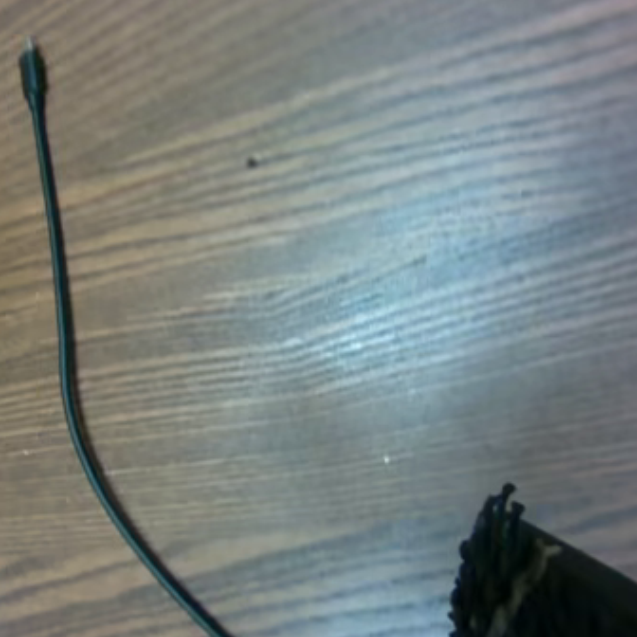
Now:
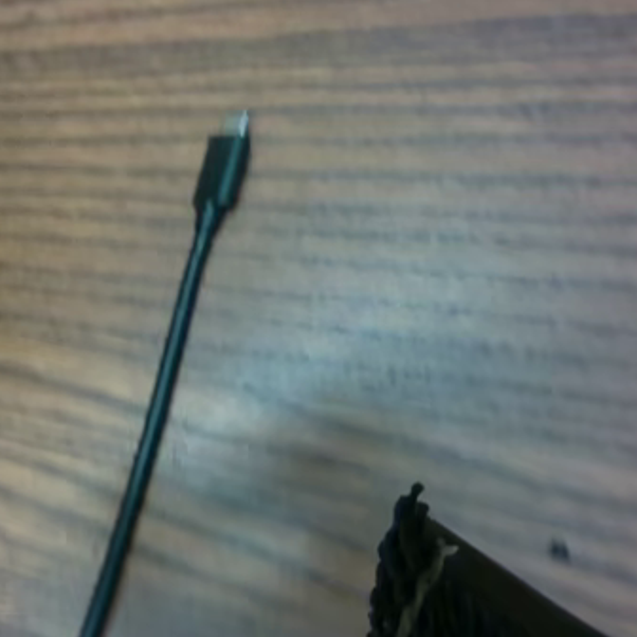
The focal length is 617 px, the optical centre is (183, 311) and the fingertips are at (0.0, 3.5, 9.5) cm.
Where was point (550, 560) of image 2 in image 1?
[249, 169]
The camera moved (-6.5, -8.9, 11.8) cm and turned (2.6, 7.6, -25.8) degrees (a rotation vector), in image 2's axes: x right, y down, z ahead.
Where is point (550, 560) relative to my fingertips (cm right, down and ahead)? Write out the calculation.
Match in image 1: (249, 169)
Lens distortion: small
Corrected for the turn = (249, 169) rotated by (-2.6, -7.6, 25.8) degrees = (217, 223)
Disparity in y = 223 - 560 = -337 px
Pixels from centre = 223 - 311 = -88 px
Depth = (focal length * move down - pixels from centre * move ahead) / disparity = (617 * (-8.9) - (-88) * 11.8) / (-337) = (-5491.3 - (-1038.4)) / (-337) = -4452.9 / (-337) = 13.2 cm
Right of the camera: about 8.0 cm
Down from the camera: about 5.4 cm
From the fingertips = (right, down, depth) - fingertips = (8.0, 5.4, 13.2) - (0.0, 3.5, 9.5) = (8.0, 1.9, 3.7) cm
Between the fingers? no
